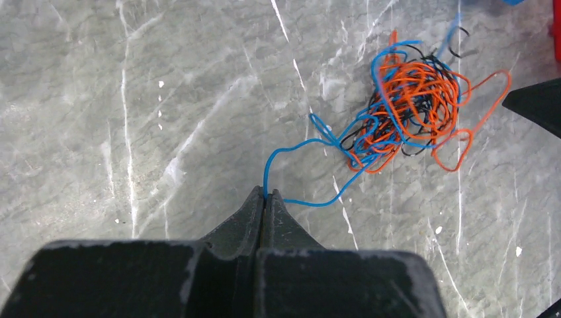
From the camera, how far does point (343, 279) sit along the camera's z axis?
0.032 m

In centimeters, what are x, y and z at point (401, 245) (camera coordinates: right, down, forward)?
(10.6, 7.4, 24.8)

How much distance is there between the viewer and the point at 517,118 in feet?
0.976

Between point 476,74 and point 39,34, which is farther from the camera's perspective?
point 476,74

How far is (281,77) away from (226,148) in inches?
2.73

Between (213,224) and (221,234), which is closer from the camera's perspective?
(221,234)

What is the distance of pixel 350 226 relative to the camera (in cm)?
23.4

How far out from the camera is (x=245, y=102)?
21.2 centimetres

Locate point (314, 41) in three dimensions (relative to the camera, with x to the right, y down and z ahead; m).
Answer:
(0.028, -0.097, 0.231)

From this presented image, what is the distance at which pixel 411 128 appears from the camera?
0.823 feet

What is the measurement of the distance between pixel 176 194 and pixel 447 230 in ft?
0.788

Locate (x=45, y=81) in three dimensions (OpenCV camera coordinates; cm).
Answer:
(-14.6, -4.9, 17.5)

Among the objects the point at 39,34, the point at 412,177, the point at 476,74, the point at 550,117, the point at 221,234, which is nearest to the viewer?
the point at 221,234

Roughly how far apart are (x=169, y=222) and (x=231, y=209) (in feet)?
0.139

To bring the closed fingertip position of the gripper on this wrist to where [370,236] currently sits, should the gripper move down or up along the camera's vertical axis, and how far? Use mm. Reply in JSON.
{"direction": "down", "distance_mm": 46}

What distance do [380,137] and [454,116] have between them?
0.223ft

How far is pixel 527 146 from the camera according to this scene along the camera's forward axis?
0.985 feet

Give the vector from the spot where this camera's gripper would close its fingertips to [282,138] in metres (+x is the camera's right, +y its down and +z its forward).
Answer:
(0.008, -0.034, 0.070)

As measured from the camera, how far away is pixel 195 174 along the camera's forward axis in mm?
199

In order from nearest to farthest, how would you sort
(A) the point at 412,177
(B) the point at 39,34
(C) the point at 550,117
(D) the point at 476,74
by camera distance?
1. (B) the point at 39,34
2. (C) the point at 550,117
3. (A) the point at 412,177
4. (D) the point at 476,74

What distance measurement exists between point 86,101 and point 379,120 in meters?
0.214

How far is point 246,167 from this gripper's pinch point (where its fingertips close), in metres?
0.065

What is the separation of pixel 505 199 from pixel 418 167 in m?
0.115

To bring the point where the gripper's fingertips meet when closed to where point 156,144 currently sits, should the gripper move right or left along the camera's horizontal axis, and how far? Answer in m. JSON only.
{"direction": "left", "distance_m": 0.077}

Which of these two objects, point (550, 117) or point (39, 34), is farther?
point (550, 117)

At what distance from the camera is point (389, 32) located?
25.3cm

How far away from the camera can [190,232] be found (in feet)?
0.647
